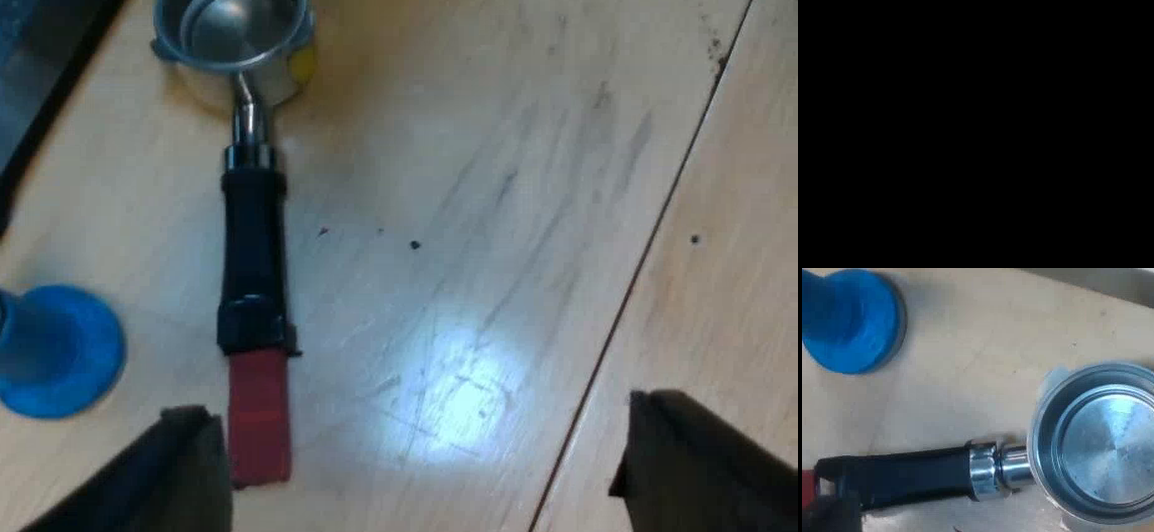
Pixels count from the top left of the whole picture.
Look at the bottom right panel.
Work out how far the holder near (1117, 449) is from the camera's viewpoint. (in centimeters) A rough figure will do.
23 cm.
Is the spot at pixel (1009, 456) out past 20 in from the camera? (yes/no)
No.
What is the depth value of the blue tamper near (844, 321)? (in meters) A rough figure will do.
0.28 m.
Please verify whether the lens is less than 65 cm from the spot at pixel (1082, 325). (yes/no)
Yes.
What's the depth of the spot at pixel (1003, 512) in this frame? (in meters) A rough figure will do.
0.27 m.
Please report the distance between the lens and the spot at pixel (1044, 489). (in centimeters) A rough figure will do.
22 cm.
